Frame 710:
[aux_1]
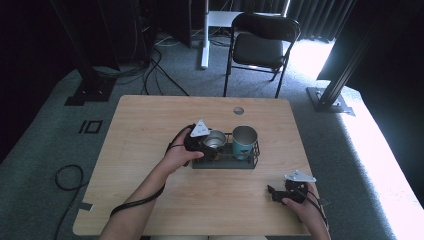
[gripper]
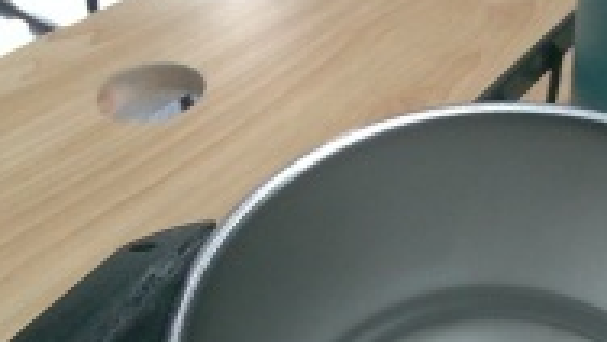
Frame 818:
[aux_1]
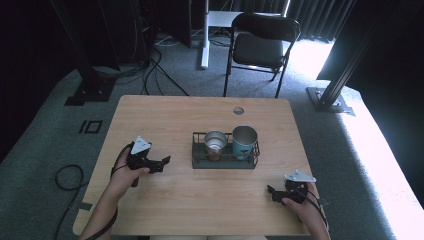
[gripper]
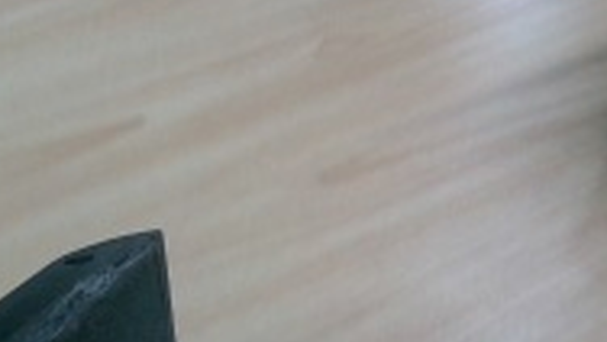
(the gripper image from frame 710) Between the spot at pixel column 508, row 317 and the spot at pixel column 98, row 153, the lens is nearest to the spot at pixel column 508, row 317.
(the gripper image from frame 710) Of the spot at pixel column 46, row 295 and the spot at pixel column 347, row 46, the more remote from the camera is the spot at pixel column 347, row 46.
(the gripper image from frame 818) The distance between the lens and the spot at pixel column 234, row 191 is 21.7 cm.
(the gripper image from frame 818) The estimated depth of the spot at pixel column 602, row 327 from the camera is 17.0 cm.
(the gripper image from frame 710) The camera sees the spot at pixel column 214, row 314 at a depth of 8.1 cm.
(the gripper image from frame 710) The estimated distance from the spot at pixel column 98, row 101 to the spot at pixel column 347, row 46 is 12.3 cm.
